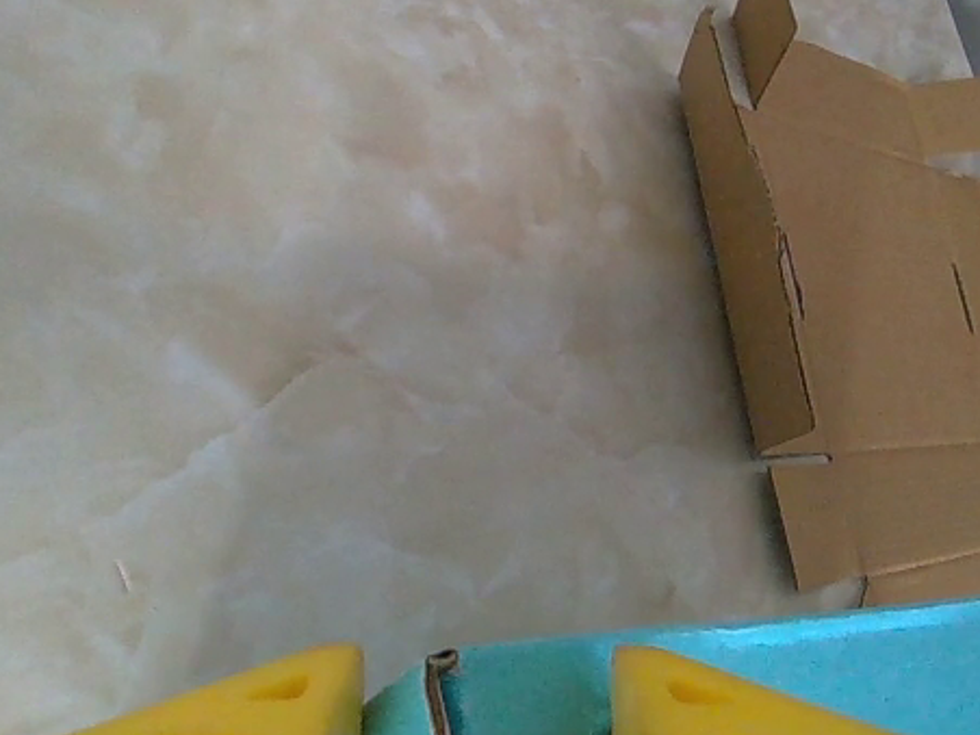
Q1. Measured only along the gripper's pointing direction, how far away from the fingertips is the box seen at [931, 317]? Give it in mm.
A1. 316 millimetres

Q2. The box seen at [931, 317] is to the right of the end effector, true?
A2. Yes

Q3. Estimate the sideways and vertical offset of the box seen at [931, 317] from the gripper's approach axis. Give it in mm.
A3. Right: 216 millimetres; down: 82 millimetres

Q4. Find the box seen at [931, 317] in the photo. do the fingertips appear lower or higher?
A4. Lower

